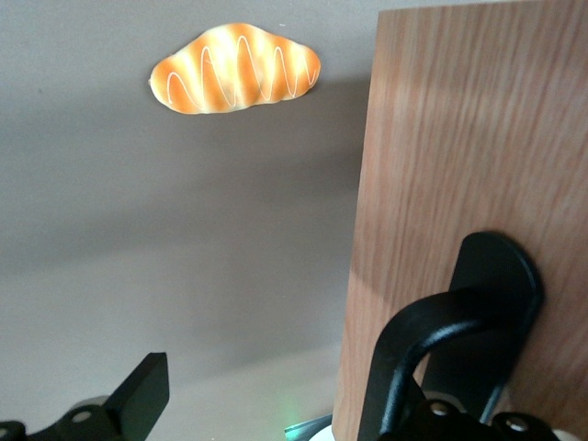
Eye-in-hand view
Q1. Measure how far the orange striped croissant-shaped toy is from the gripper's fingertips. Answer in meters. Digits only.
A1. 0.20

